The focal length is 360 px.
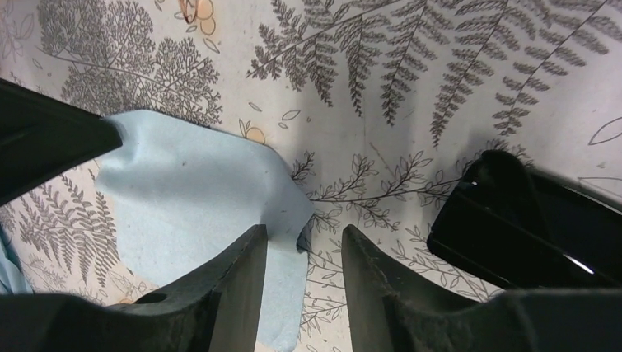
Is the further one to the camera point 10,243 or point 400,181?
point 10,243

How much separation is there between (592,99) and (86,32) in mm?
227

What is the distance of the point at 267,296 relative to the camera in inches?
7.61

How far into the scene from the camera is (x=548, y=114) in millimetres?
114

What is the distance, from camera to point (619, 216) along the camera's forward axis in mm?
110

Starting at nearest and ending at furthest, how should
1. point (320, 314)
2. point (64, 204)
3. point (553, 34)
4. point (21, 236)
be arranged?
1. point (553, 34)
2. point (320, 314)
3. point (64, 204)
4. point (21, 236)

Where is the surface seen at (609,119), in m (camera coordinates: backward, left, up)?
(-0.108, -0.089, 0.017)

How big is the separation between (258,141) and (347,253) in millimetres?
67

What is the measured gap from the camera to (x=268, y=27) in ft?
0.474

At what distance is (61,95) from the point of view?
0.704 feet

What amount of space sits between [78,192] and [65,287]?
11.2 cm

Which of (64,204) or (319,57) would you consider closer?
(319,57)

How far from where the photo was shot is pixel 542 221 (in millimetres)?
109

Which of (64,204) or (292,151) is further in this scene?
(64,204)

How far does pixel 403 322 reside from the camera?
5.7 centimetres

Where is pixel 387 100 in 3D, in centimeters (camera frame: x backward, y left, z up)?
(-13.4, -2.8, 2.8)

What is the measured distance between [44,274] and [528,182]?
0.367 m

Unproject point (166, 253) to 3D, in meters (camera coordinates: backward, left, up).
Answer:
(-0.219, 0.090, -0.048)

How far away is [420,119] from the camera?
13.1 cm

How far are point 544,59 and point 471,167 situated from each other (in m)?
0.039

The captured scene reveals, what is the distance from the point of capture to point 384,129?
138 mm

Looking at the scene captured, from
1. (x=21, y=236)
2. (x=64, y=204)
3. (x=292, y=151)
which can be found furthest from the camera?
(x=21, y=236)

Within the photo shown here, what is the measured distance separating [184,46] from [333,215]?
10.4 cm
